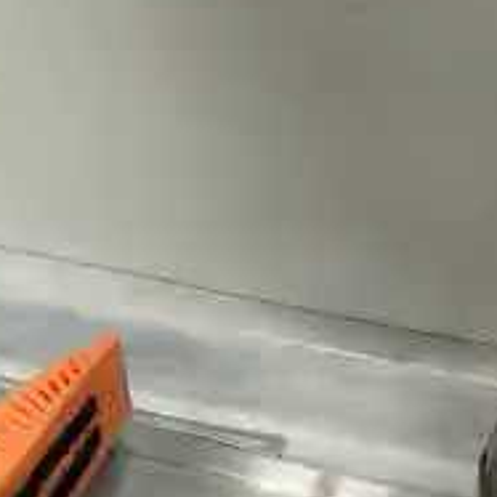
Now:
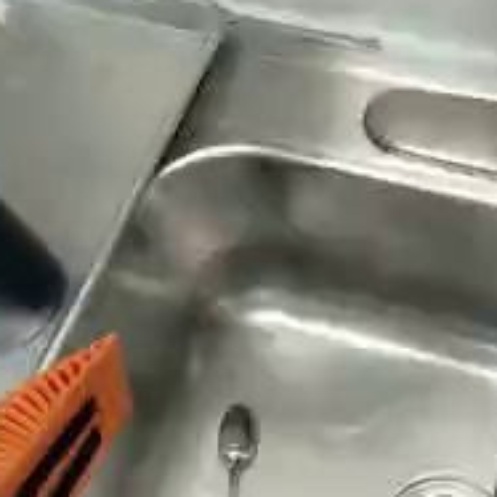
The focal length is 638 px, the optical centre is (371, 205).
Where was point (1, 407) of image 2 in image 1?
moved
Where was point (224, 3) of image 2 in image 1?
hidden
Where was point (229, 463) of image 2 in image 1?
out of view
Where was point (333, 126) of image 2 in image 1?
out of view
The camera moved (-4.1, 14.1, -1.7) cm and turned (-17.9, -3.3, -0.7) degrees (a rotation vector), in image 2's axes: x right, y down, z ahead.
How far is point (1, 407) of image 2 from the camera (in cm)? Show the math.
In image 1: it moved, so can't triangulate
Depth ≈ 14.2 cm
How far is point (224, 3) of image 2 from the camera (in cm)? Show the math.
In image 1: hidden, so can't triangulate
Depth ≈ 49.6 cm
